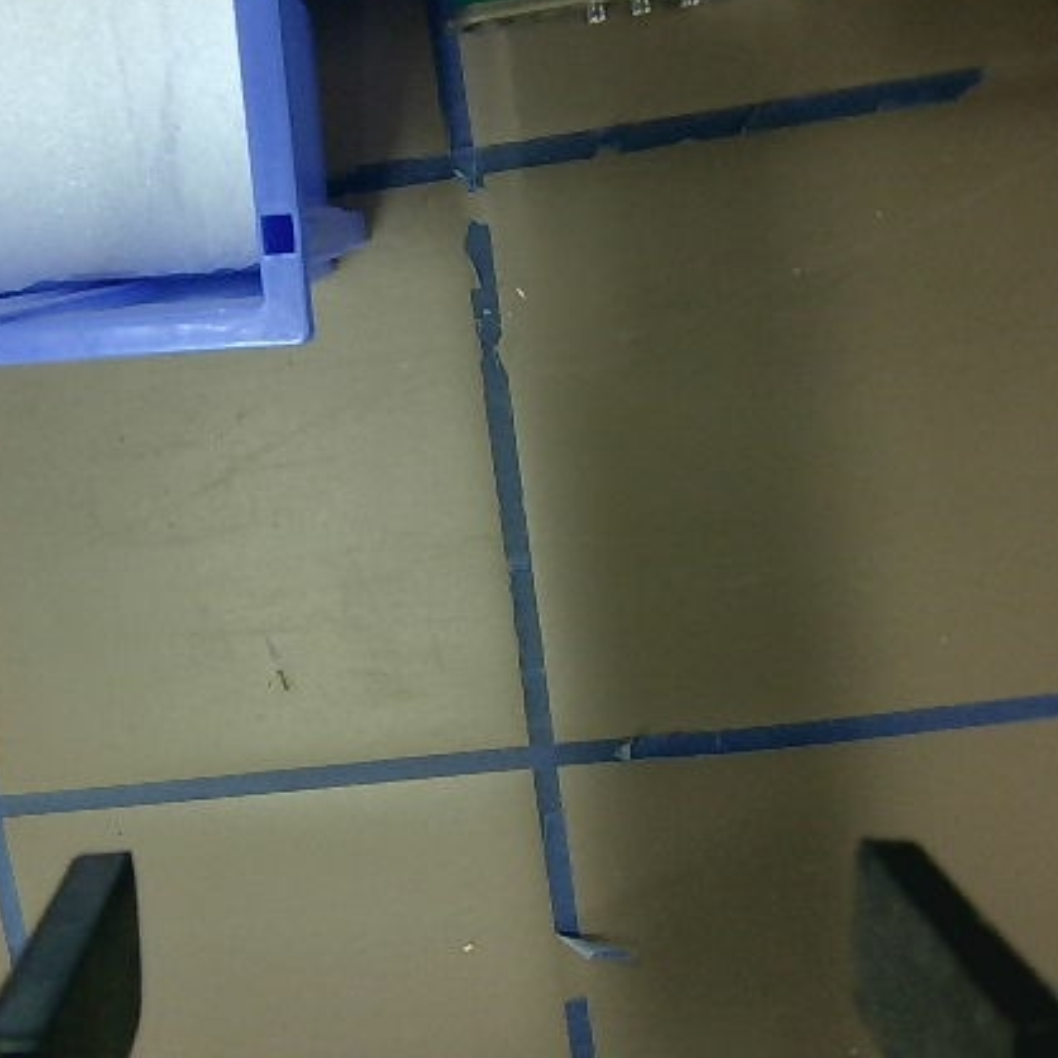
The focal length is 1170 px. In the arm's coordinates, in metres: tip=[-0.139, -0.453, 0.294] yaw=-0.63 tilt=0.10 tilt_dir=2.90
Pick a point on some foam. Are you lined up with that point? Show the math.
Foam: pixel (29, 6)
Where the gripper would land: (499, 487)
Offset right in the picture ≈ -0.158 m
Offset up in the picture ≈ 0.174 m
Picture right, in the arm's axes = (cos(yaw), sin(yaw)) = (cos(-0.63), sin(-0.63)) = (0.808, -0.589)
Picture up, in the arm's axes = (-sin(yaw), cos(yaw)) = (0.589, 0.808)
Move = offset right × picture right + offset up × picture up = -0.158 × (0.808, -0.589) + 0.174 × (0.589, 0.808) = (-0.025, 0.234) m
Goal = tip + move = (-0.139, -0.453) + (-0.025, 0.234) = (-0.164, -0.219) m
Distance to move = √((-0.025)² + 0.234²) = 0.235 m
Lined up (within 0.02 m)? 0.235 ≥ 0.02, so no
